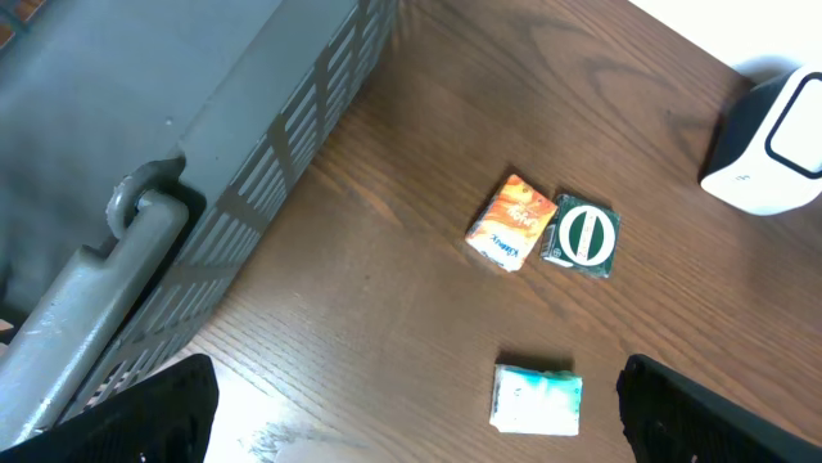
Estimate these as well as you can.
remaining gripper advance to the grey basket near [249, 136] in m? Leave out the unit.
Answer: 0.104
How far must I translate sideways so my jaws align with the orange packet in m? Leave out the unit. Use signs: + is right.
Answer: 0.079
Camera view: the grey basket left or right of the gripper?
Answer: left
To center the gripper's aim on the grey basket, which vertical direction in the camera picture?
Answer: up
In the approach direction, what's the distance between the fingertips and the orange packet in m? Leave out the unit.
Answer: 0.259
